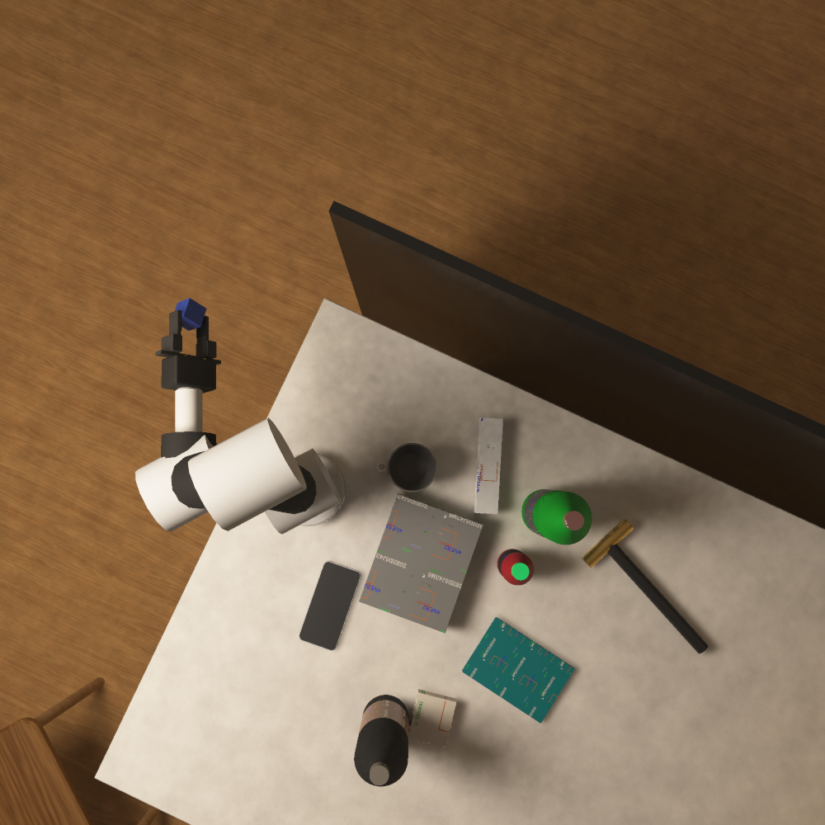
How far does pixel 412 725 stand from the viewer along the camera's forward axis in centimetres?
160.6

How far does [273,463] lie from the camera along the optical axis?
107.4 cm

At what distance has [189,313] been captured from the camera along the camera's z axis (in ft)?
4.316

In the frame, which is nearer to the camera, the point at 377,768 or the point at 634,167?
the point at 377,768

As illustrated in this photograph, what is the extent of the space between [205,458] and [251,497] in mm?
79

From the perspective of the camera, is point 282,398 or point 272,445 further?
point 282,398

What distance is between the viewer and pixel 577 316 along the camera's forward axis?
56.37 inches

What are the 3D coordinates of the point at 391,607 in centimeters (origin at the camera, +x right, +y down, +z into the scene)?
(-3.9, 36.0, 159.5)

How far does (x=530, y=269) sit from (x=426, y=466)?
1.093 meters

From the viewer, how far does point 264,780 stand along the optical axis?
1.626 m

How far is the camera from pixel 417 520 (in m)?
1.606

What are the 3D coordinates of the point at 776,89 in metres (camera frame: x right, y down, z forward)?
(1.097, -0.973, 2.603)

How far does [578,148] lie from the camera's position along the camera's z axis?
8.499 ft

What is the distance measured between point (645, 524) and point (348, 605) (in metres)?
0.590

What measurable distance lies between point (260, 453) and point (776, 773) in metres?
1.210

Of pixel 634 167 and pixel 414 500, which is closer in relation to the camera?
pixel 414 500

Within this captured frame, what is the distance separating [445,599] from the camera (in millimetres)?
1596
